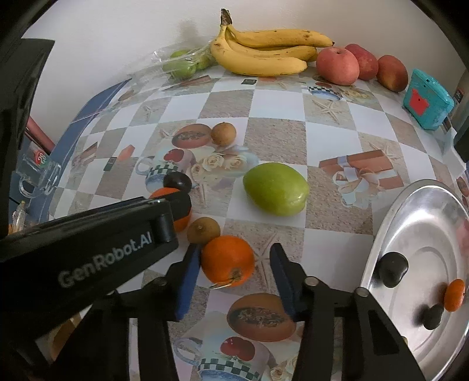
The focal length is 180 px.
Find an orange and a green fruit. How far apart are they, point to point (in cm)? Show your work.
Orange: at (227, 259), depth ≈ 10.7 cm
Green fruit: at (275, 187), depth ≈ 12.0 cm
Gap in the image plane ≈ 5.6 cm
Depth gap = 12.0 - 10.7 = 1.3 cm
Straight-line distance = sqrt(gap in the image plane^2 + depth gap^2) = sqrt(5.6^2 + 1.3^2) = 5.7 cm
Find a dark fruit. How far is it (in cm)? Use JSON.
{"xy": [178, 180], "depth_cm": 15.5}
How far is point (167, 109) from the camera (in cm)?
23.8
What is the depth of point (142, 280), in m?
0.142
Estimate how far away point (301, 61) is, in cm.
20.3
